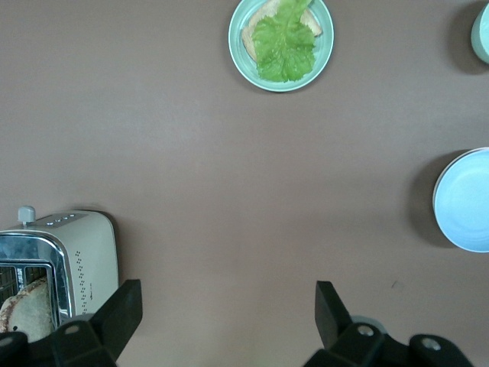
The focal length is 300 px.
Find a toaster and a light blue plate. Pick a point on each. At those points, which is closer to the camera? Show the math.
Toaster: pixel (66, 248), depth ~ 47.7 cm
Light blue plate: pixel (461, 196), depth ~ 59.2 cm
Depths: 47.7 < 59.2
Closer to the camera: toaster
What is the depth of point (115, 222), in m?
0.64
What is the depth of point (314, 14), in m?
0.55
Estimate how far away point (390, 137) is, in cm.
59.3
